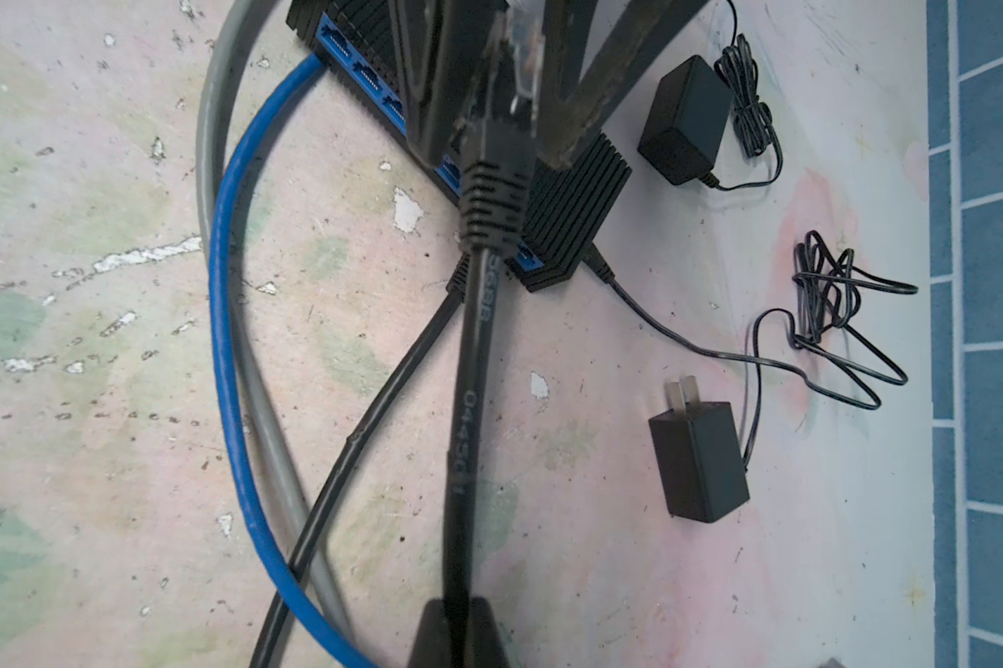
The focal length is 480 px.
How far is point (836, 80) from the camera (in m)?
0.373
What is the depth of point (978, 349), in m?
0.409
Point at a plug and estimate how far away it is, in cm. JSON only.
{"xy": [700, 459], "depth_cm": 23.0}
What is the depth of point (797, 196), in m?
0.335
